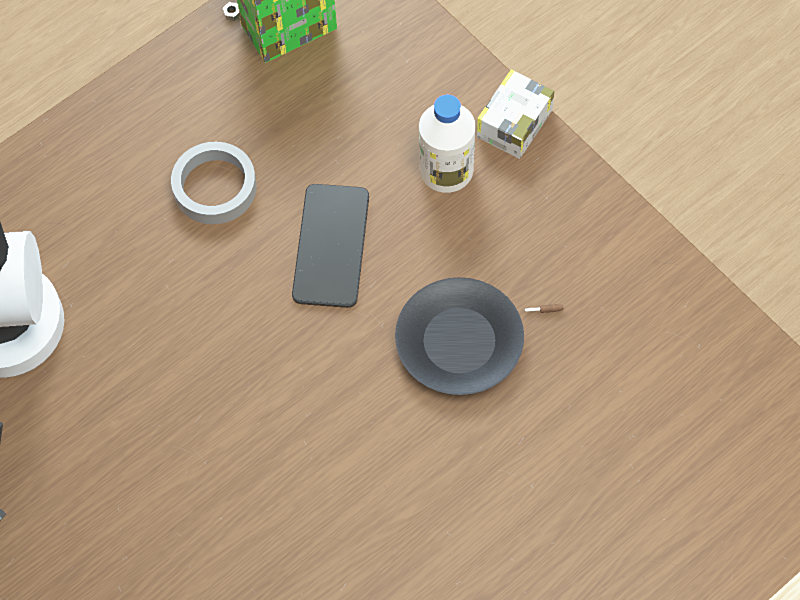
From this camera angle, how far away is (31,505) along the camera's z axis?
1863mm

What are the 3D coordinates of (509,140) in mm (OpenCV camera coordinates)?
(130, -189, 2017)

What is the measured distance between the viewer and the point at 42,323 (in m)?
1.919

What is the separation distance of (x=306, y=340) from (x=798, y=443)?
1.841 feet

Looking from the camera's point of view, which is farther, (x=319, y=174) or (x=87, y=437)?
(x=319, y=174)

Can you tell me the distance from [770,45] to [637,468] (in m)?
1.493

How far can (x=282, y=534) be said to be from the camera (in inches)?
72.58

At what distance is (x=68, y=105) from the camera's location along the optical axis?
2.085m

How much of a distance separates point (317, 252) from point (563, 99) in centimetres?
122.5

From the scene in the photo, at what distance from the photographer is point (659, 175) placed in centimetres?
302.8

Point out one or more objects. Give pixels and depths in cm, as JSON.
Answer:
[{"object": "bottle", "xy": [446, 145], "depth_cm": 193.1}, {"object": "box", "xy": [515, 114], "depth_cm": 201.6}]

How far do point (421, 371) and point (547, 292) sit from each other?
0.589 feet

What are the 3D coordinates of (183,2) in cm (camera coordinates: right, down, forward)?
(-40.8, -56.0, 320.8)

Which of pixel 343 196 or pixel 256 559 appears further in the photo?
pixel 343 196

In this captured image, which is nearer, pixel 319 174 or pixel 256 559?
pixel 256 559

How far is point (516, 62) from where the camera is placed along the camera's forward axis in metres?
3.136

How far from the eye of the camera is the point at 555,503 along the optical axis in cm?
185.3

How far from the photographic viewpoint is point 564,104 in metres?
3.095
